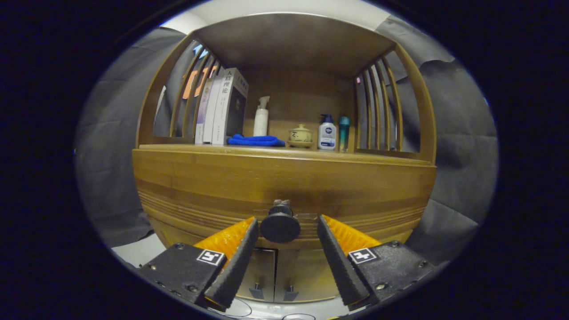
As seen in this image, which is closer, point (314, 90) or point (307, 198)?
point (307, 198)

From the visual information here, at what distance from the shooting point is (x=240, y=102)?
40.7 centimetres

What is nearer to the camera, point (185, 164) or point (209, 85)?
point (185, 164)

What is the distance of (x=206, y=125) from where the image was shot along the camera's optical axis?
32.8 centimetres

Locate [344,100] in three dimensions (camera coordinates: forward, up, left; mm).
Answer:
(476, 275, -218)

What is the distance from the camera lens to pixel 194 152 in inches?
5.60

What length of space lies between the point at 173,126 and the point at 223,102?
0.150 metres

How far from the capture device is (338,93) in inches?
18.61

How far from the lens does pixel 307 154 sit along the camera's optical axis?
15.2 cm

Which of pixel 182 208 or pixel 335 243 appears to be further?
pixel 182 208

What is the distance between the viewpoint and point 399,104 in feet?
0.767

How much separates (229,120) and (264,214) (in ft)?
1.034

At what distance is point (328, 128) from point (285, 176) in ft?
1.215

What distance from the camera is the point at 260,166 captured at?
146mm

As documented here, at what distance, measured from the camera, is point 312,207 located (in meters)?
0.153

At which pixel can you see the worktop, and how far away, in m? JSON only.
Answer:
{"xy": [177, 148], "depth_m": 0.149}

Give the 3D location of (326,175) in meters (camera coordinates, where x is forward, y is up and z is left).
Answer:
(0.149, -0.016, -0.041)

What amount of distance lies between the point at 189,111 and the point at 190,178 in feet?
0.900
